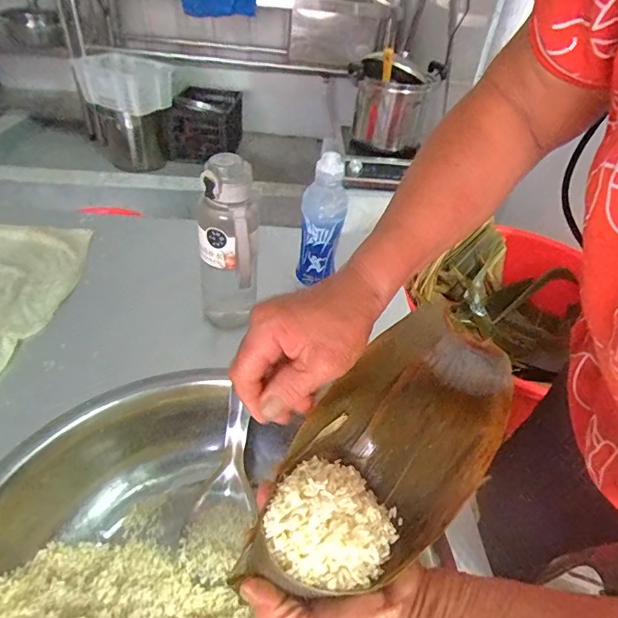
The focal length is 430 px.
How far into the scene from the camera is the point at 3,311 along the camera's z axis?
0.62 metres

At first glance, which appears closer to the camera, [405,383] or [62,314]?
[405,383]

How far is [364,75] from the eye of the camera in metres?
1.28

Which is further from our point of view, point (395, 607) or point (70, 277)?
point (70, 277)

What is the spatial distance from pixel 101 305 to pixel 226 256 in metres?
0.26

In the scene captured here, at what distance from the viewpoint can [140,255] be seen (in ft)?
2.55

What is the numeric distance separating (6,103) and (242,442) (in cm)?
243.3

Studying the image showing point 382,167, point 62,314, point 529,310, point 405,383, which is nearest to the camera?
point 405,383

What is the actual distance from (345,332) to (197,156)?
2084 mm

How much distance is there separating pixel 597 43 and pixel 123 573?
20.16 inches

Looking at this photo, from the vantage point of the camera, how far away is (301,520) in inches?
9.77

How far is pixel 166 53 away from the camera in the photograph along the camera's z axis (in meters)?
2.09

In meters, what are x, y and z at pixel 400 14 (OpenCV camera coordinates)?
(0.472, -1.519, 2.228)

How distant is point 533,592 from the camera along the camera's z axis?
0.22 m

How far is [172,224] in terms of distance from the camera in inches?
33.77

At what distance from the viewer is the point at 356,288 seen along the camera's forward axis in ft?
0.92

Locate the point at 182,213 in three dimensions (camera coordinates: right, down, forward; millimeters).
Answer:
(-470, -355, 1613)

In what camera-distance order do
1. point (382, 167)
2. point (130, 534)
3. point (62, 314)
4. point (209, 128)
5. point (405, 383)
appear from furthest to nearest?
point (209, 128)
point (382, 167)
point (62, 314)
point (130, 534)
point (405, 383)

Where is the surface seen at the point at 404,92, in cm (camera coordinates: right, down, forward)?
(28.3, -64.4, 128.7)

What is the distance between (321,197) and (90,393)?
0.43 meters

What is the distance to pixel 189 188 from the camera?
1.68 meters

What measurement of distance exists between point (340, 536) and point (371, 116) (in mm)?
1367

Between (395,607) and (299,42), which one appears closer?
(395,607)
